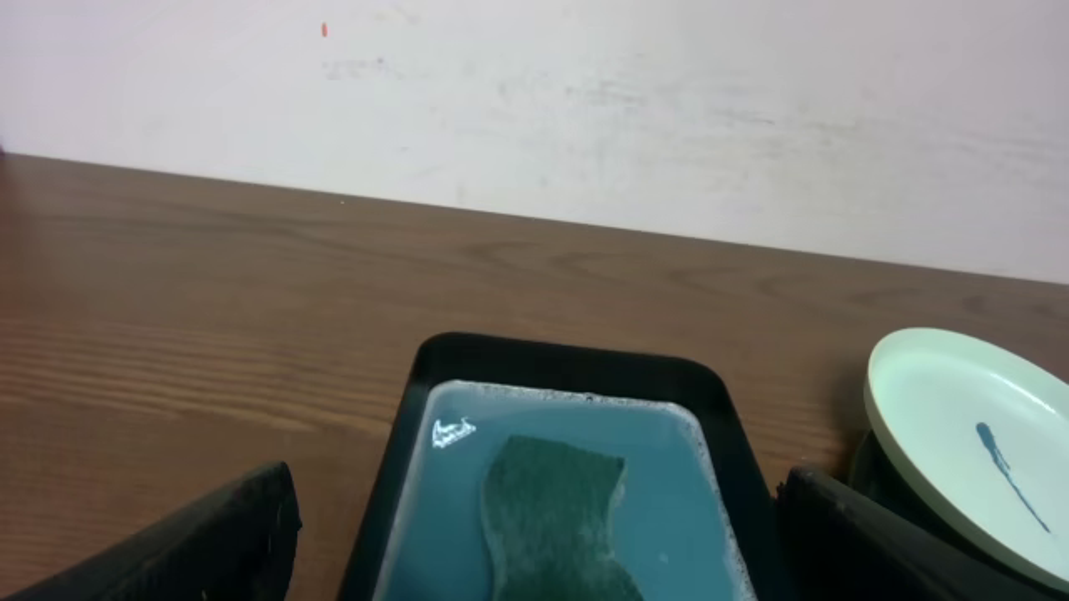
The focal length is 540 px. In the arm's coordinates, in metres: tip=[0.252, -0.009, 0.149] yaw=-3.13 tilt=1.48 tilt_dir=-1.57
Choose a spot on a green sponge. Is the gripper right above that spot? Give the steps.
Green sponge: at (552, 484)
Where the gripper would land: below the image
Error right in the image: about 0.026 m
Error up in the image: about 0.120 m
Image right, in the arm's axes = (cos(yaw), sin(yaw)) = (cos(-3.13), sin(-3.13)) = (-1.000, -0.012)
Image up, in the arm's axes = (-sin(yaw), cos(yaw)) = (0.012, -1.000)
Move = error right * image right + error up * image up = 0.026 * (-1.000, -0.012) + 0.120 * (0.012, -1.000) = (-0.025, -0.120) m
Target = tip + move = (0.252, -0.009) + (-0.025, -0.120) = (0.227, -0.129) m
Length of the move = sqrt((-0.025)^2 + (-0.120)^2) = 0.123 m
Lined up (within 0.02 m)? 0.123 >= 0.02, so no
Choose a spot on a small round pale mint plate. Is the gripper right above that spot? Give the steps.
Small round pale mint plate: at (966, 408)
Where the gripper would land: below the image
Error right in the image: about 0.310 m
Error up in the image: about 0.211 m
Image right, in the arm's axes = (cos(yaw), sin(yaw)) = (cos(-3.13), sin(-3.13)) = (-1.000, -0.012)
Image up, in the arm's axes = (-sin(yaw), cos(yaw)) = (0.012, -1.000)
Move = error right * image right + error up * image up = 0.310 * (-1.000, -0.012) + 0.211 * (0.012, -1.000) = (-0.307, -0.215) m
Target = tip + move = (0.252, -0.009) + (-0.307, -0.215) = (-0.055, -0.224) m
Length of the move = sqrt((-0.307)^2 + (-0.215)^2) = 0.375 m
Lined up (within 0.02 m)? 0.375 >= 0.02, so no
